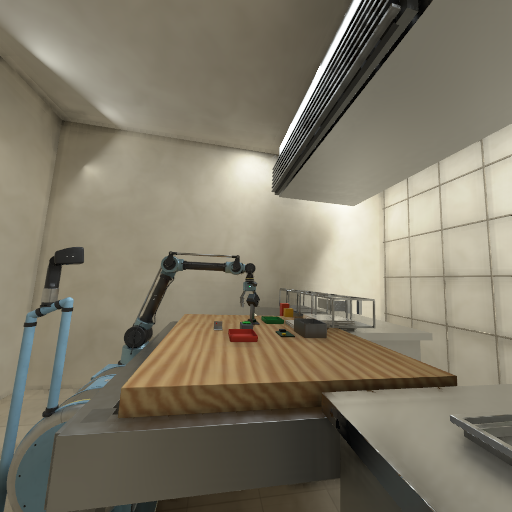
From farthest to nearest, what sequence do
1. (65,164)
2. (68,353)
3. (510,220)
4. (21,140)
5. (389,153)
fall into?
1. (65,164)
2. (68,353)
3. (21,140)
4. (510,220)
5. (389,153)

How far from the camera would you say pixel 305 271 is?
2873 mm

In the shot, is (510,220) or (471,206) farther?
(471,206)

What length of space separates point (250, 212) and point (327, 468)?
2526mm

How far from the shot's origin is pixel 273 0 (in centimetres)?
135.1

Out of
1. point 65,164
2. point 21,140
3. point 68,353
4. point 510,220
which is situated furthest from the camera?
point 65,164

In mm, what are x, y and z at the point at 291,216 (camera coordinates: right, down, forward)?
(477, -531, 2918)

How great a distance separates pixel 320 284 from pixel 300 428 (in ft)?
8.02

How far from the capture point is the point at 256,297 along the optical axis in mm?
1443

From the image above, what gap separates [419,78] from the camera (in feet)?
3.46

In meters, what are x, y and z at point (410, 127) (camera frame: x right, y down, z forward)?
(0.981, -0.816, 1.379)

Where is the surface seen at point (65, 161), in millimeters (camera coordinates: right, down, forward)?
(-2169, -1076, 2473)

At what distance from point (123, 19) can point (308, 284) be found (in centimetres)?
290.5

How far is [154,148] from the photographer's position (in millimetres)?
2674

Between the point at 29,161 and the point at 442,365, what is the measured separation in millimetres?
4617

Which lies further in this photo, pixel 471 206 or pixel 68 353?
pixel 68 353

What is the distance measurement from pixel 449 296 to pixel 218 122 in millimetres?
3062

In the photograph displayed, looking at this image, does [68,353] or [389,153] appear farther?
[68,353]

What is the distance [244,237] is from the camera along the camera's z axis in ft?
9.08

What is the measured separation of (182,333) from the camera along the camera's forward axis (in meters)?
1.10

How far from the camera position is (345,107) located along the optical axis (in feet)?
4.22

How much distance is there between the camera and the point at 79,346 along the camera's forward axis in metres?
2.31

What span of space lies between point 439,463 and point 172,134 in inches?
127.54
